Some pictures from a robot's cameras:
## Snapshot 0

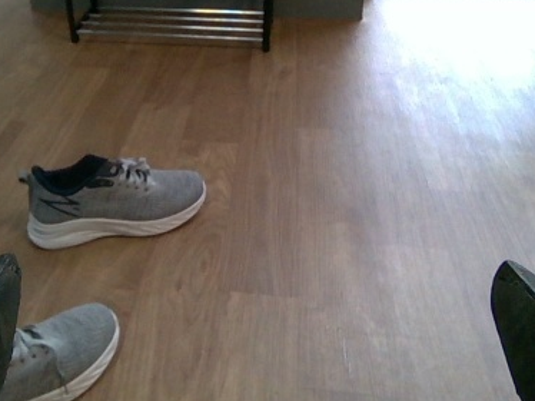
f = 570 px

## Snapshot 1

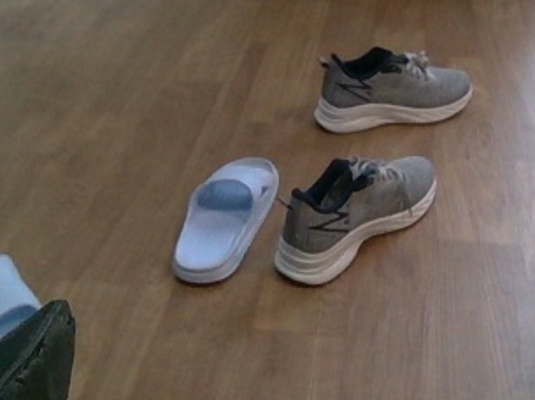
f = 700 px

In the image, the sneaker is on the right.
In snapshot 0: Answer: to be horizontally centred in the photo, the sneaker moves right.
